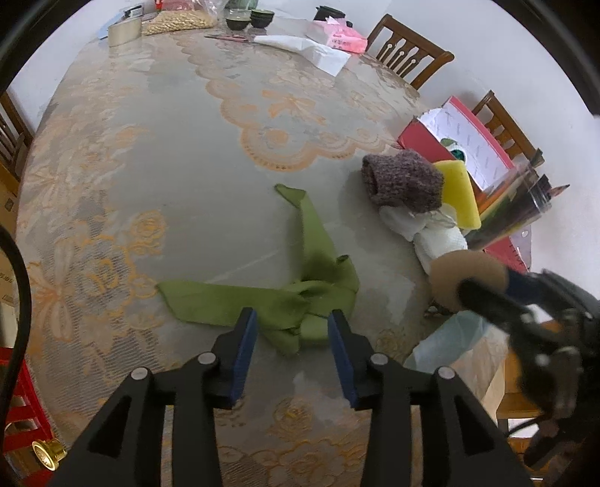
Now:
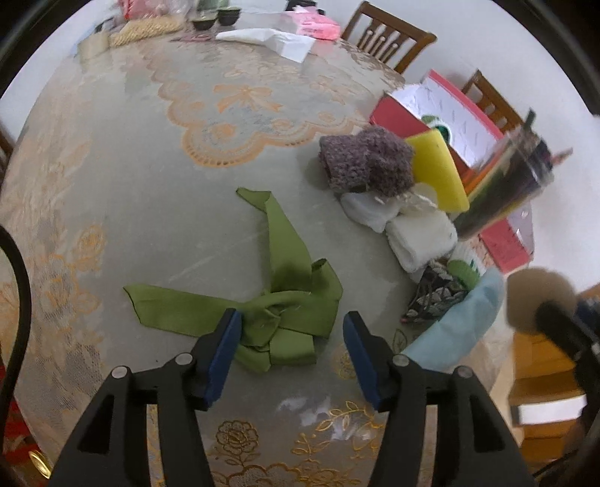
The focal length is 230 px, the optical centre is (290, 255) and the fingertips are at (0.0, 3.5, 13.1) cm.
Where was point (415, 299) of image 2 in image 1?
[435, 298]
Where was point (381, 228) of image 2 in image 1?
[411, 238]
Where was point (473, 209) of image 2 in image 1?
[483, 228]
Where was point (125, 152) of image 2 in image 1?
[181, 142]
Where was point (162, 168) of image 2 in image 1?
[224, 163]
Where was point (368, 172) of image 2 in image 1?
[407, 191]
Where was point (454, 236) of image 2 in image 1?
[465, 248]
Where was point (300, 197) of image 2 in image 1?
[347, 205]
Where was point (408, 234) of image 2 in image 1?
[431, 244]
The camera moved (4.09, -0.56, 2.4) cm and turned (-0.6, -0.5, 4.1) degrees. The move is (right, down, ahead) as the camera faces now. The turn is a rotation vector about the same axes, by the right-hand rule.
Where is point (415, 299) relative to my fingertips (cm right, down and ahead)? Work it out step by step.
Same point in image 1: (435, 298)
Lens distortion: too large to triangulate
Depth ≈ 14.5 cm
Right of the camera ≈ 9.0 cm
Down from the camera ≈ 3.2 cm
From the fingertips = (right, down, depth) − fingertips = (9.0, 3.2, 14.5) − (0.0, 3.5, 13.1) = (9.0, -0.3, 1.4) cm
If I closed now, would that point be between the fingertips? no
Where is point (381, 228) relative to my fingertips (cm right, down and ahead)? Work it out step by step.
Same point in image 1: (411, 238)
Lens distortion: too large to triangulate
Depth ≈ 15.8 cm
Right of the camera ≈ 6.6 cm
Down from the camera ≈ -2.0 cm
From the fingertips = (right, down, depth) − fingertips = (6.6, -2.0, 15.8) − (0.0, 3.5, 13.1) = (6.6, -5.5, 2.7) cm
If I closed now, would that point be between the fingertips? no
